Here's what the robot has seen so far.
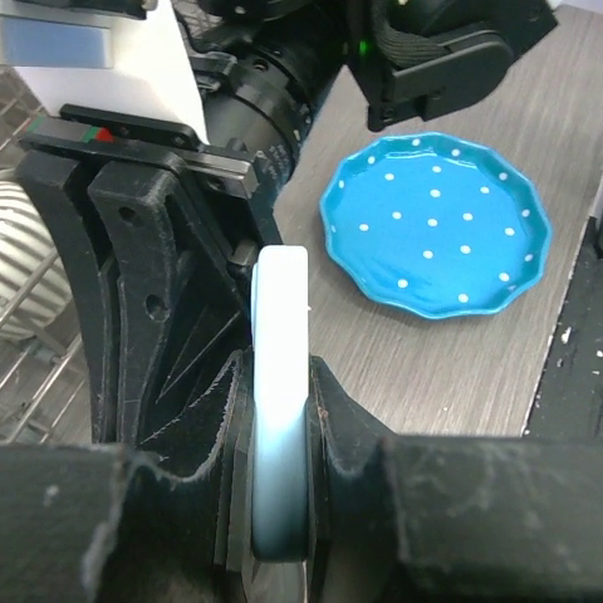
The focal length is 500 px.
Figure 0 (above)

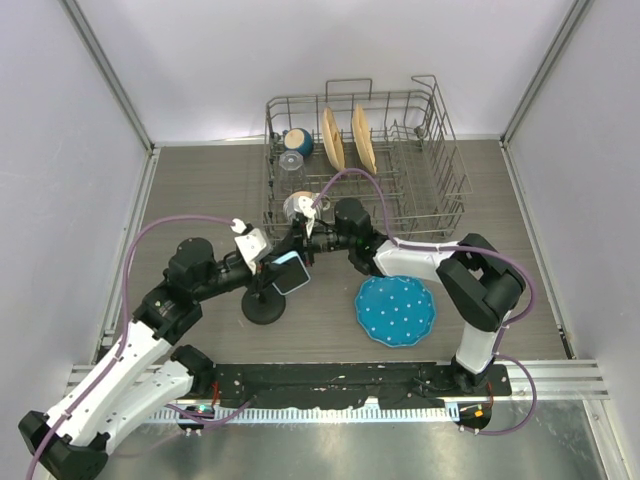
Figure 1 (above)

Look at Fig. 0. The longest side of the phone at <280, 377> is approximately 6.7 centimeters.
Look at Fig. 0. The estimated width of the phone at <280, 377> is 1.1 centimeters.
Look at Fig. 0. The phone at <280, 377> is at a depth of 10.5 centimeters.
